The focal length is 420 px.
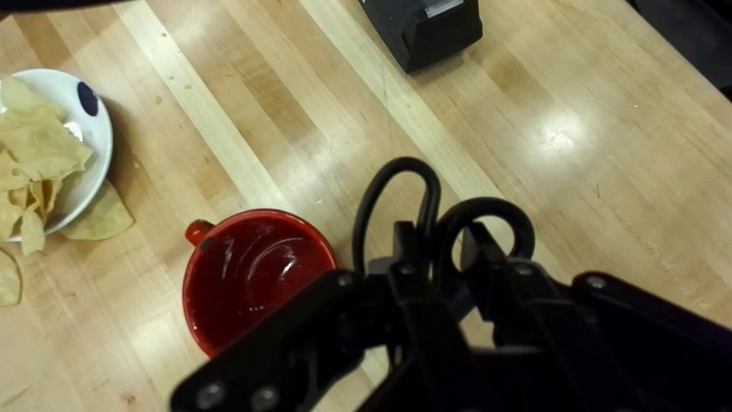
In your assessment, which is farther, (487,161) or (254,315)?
(487,161)

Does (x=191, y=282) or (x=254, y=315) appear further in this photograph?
(x=254, y=315)

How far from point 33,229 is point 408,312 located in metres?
0.316

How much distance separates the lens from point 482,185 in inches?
12.47

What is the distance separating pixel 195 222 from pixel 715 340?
25.0 cm

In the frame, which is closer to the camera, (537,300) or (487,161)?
(537,300)

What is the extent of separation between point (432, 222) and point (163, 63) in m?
0.309

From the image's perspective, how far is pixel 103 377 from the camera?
1.039ft

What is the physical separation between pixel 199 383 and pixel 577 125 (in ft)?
1.051

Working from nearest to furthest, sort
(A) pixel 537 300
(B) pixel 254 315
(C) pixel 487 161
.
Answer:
(A) pixel 537 300, (B) pixel 254 315, (C) pixel 487 161

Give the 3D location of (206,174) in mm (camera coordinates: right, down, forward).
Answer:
(-130, -26, 340)

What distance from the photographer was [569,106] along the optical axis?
1.056 feet

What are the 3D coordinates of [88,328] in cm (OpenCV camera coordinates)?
(-21.5, 9.5, 32.4)

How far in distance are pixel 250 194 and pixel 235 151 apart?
0.039 meters

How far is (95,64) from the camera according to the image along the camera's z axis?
0.368 metres

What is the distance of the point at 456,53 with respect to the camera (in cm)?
31.1

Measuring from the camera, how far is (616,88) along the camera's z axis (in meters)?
0.321

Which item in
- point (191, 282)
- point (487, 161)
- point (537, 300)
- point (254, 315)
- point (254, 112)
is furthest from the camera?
point (254, 112)

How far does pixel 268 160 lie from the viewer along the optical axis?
0.337 m

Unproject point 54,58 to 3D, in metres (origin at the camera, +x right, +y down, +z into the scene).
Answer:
(-0.277, -0.131, 0.372)

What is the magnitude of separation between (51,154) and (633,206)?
1.422ft

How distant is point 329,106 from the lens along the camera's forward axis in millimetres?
340

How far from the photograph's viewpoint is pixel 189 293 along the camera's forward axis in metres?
0.235
